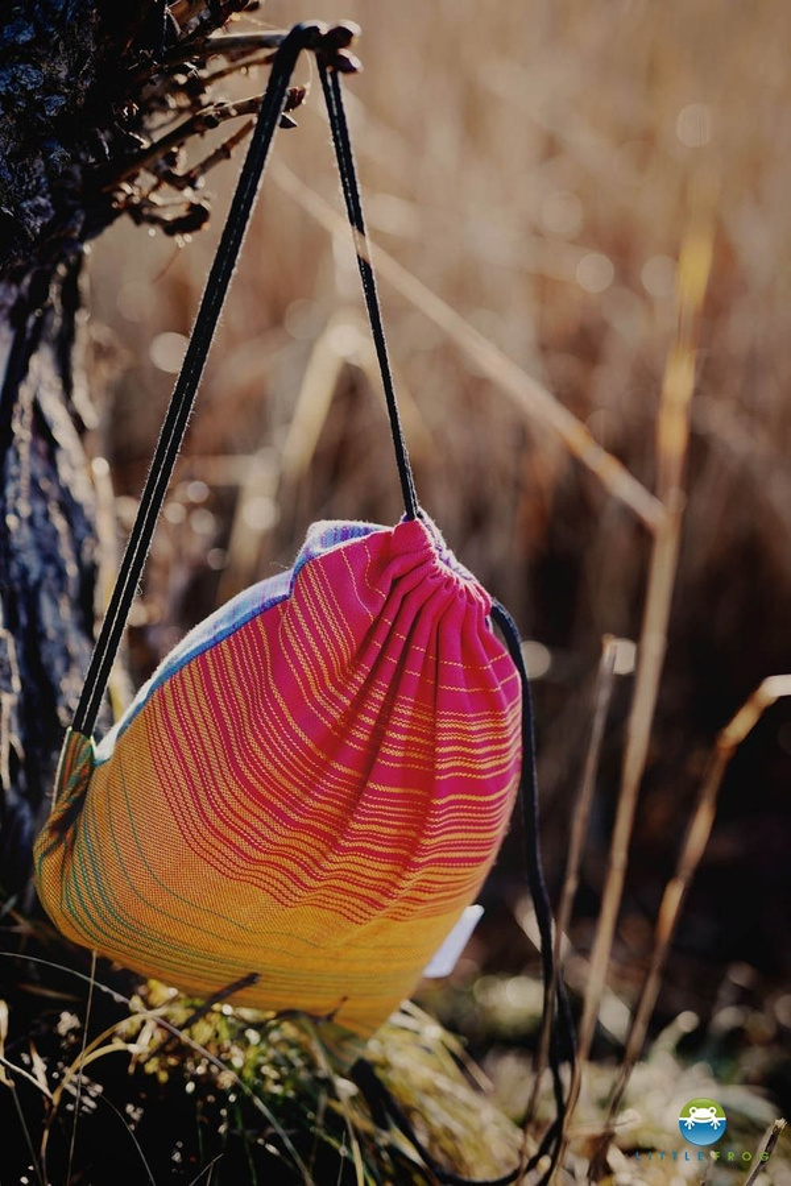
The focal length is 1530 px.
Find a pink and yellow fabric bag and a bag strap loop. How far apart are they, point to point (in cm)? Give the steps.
Pink and yellow fabric bag: pixel (297, 737), depth ≈ 98.0 cm
Bag strap loop: pixel (208, 327), depth ≈ 93.2 cm
Difference across the image ≈ 25.9 cm
Depth difference = 98.0 − 93.2 = 4.8 cm
Straight-line distance = √(difference across the image² + depth difference²) = √(25.9² + 4.8²) = 26.3 cm
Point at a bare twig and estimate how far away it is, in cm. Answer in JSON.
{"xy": [650, 618], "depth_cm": 129.8}
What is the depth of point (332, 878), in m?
1.017
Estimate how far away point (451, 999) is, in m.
1.892
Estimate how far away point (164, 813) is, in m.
0.991
